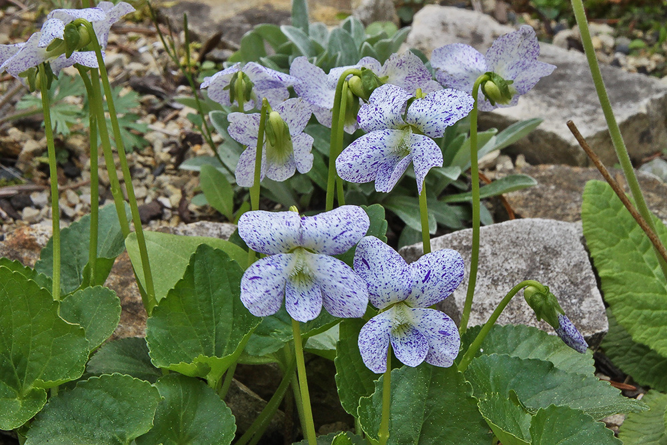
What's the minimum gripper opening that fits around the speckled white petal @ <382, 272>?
Close to 1.1 centimetres.
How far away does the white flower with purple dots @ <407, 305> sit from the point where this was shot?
About 25.2 centimetres from the camera.
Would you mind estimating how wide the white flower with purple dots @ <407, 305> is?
About 2.8 centimetres across.
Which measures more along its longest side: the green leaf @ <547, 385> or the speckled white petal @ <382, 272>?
The green leaf is bigger in reality.
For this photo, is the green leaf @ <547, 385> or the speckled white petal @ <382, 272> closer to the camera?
The speckled white petal is nearer the lens.
